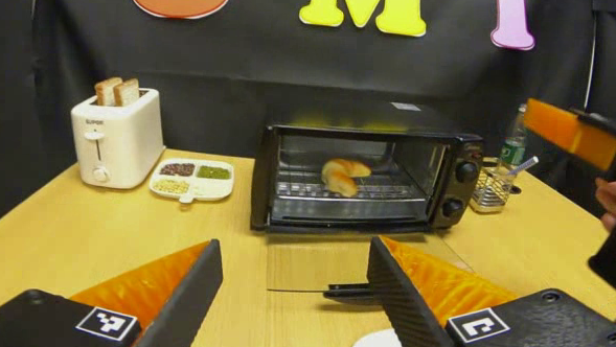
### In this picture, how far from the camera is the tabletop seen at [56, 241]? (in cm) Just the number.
35.6

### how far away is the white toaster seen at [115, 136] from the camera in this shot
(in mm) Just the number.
462

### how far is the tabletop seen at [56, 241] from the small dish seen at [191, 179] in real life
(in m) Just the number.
0.278

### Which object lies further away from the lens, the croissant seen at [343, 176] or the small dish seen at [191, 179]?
small dish

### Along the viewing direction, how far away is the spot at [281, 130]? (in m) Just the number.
0.399

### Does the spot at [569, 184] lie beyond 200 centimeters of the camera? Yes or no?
No

